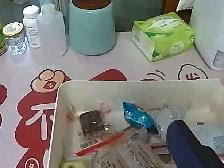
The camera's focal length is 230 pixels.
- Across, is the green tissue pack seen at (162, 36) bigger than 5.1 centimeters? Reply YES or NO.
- YES.
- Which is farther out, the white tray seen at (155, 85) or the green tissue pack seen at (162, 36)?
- The green tissue pack.
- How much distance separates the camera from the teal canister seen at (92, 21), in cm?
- Approximately 46.1 centimeters.
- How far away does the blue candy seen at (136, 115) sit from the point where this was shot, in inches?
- Approximately 13.9 inches.
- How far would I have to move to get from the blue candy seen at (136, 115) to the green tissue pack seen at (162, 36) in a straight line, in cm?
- Approximately 20.4 centimeters.
